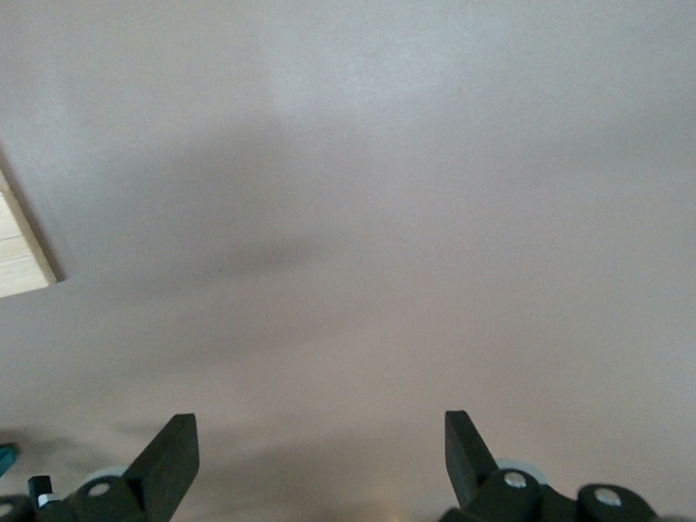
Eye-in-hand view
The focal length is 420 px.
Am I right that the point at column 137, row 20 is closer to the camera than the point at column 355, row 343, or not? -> Yes.
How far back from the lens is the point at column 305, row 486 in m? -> 0.635
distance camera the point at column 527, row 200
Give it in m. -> 0.500
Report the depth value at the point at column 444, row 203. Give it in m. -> 0.494
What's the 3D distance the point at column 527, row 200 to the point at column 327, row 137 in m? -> 0.248
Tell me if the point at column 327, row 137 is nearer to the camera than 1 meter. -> Yes.
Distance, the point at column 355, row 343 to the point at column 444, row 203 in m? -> 0.211
